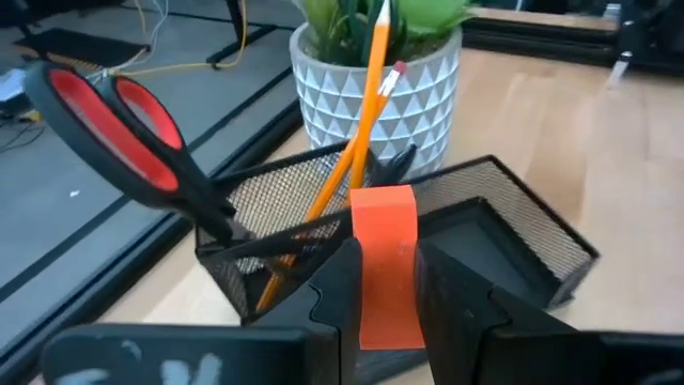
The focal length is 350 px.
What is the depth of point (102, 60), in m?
2.766
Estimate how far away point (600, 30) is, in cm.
47.7
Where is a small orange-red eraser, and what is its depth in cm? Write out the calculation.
Pixel: (383, 204)
Edge pixels: (382, 188), (393, 349)
Span in the image = √((393 - 382)² + (349 - 188)²) = 161 px
Real span ≈ 5.0 cm
Distance = focal length · real span / span in the image = 350 · 5.0 / 161 = 10.9 cm
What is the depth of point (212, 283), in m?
0.264
